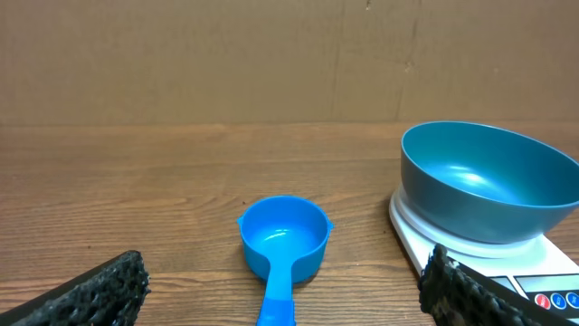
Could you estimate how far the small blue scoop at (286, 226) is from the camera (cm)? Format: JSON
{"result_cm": 32.2}

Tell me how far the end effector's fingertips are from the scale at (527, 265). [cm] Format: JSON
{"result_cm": 30.1}

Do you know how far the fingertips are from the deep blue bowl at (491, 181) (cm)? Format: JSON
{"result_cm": 36.1}

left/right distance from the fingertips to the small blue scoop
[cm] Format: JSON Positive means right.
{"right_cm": -0.4}

